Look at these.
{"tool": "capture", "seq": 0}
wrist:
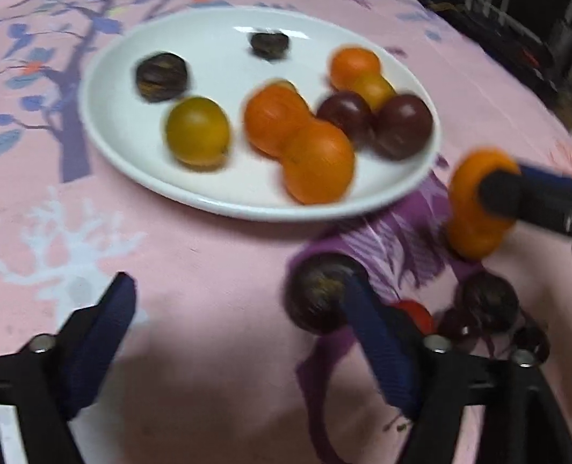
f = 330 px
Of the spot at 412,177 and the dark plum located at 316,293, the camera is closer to the dark plum located at 316,293.
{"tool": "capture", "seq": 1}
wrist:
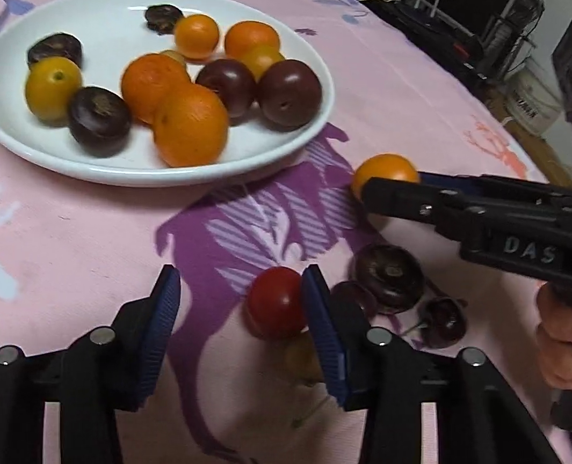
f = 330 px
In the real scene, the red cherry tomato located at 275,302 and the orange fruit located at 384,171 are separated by 9.1cm, point to point.
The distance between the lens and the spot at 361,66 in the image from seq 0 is 22.6cm.
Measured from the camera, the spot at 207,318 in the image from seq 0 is 14.6cm away.
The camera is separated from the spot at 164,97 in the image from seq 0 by 20.4cm.
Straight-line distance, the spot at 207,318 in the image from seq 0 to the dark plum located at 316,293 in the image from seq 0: 5.1cm.
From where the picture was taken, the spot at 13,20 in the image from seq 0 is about 25.6cm away.
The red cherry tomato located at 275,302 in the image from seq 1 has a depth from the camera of 12.9cm.
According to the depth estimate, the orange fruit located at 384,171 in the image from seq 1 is 16.9cm from the camera.
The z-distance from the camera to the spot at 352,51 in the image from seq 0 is 22.9cm.
